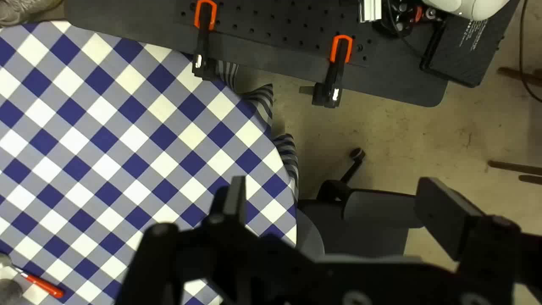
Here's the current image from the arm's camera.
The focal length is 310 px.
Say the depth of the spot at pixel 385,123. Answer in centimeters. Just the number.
140.4

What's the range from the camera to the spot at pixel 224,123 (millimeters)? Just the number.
603

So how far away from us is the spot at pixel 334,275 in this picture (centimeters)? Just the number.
8.1

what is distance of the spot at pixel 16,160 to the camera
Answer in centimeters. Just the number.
58.7

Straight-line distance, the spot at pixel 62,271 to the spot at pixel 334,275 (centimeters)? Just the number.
76.3

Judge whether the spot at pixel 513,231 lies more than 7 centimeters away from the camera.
Yes

